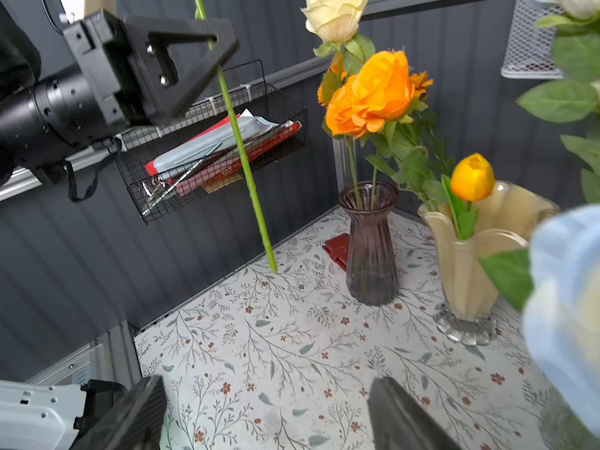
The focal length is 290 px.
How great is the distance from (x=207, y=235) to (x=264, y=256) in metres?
0.16

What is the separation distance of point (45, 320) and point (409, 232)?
0.85 m

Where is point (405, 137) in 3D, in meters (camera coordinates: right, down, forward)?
(0.122, -0.096, 0.361)

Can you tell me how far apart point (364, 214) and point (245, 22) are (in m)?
0.46

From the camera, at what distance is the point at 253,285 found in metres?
0.70

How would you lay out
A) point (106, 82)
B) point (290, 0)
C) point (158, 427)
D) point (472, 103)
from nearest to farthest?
point (158, 427), point (106, 82), point (472, 103), point (290, 0)

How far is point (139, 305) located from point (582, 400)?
2.545 ft

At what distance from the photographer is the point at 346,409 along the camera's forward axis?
1.510 ft

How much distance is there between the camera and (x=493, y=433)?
41.7 centimetres

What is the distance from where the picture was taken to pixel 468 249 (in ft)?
1.26

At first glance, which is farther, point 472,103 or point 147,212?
point 472,103

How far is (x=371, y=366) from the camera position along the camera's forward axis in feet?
1.67

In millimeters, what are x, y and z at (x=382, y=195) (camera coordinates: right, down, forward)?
(144, -50, 544)

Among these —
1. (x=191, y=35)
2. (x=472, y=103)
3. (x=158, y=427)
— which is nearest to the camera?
(x=158, y=427)

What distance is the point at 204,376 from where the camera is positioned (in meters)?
0.54

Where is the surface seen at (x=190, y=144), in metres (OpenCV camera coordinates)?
(-0.200, -0.135, 0.511)

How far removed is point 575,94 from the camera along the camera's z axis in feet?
0.92

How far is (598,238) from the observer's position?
0.324 ft

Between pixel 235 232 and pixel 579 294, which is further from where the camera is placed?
pixel 235 232

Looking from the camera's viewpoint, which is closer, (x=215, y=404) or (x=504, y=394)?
(x=504, y=394)

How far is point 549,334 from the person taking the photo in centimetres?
10.1

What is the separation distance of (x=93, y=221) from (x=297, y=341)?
1.554 ft

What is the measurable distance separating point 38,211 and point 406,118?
635 mm
